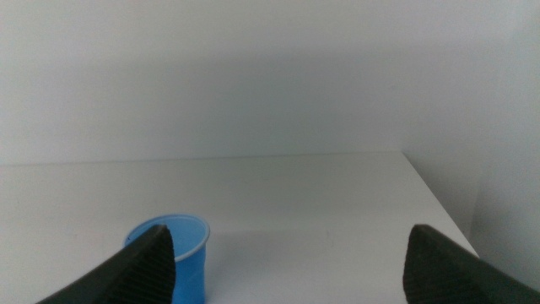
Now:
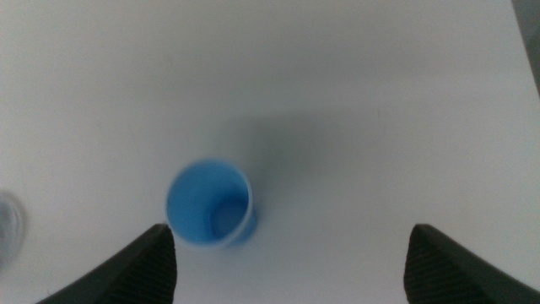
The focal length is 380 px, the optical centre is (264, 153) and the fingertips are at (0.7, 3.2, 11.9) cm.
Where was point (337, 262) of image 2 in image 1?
out of view
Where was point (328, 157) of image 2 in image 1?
[282, 259]
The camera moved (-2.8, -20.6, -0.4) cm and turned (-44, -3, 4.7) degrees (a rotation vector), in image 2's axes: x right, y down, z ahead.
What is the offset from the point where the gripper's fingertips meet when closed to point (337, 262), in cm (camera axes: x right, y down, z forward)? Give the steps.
Same point in image 1: out of view, so can't triangulate
Estimated depth ≈ 33.9 cm
Right of the camera = (x − centre x) × depth ÷ focal length = (337 − 264) × 33.9 ÷ 380 = 6.5 cm
Down from the camera = (y − centre y) × depth ÷ focal length = (262 − 153) × 33.9 ÷ 380 = 9.7 cm
Offset = (right, down, depth) − fingertips = (6.5, 9.7, 33.9) − (0.7, 3.2, 11.9) = (5.8, 6.5, 22.0) cm
Between the fingers? no
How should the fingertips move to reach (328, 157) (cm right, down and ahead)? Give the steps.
Same point in image 1: (282, 259)
Lens distortion: small
With the camera's turn undone = (282, 259) rotated by (44, 3, -4.7) degrees = (302, -56)
Parallax in y = -56 − 157 = -213 px
Pixels from centre = -56 − 153 = -209 px
Depth = (focal length × move down − pixels from centre × move ahead) ÷ parallax = (380 × (-20.6) − (-209) × (-0.4)) ÷ (-213) = (-7828 − 83.6) ÷ (-213) = -7911.6 ÷ (-213) = 37.1 cm
Right of the camera = (x − centre x) × depth ÷ focal length = (328 − 264) × 37.1 ÷ 380 = 6.2 cm
Down from the camera = (y − centre y) × depth ÷ focal length = (157 − 153) × 37.1 ÷ 380 = 0.4 cm
Offset = (right, down, depth) − fingertips = (6.2, 0.4, 37.1) − (0.7, 3.2, 11.9) = (5.5, -2.8, 25.2) cm
Between the fingers? no
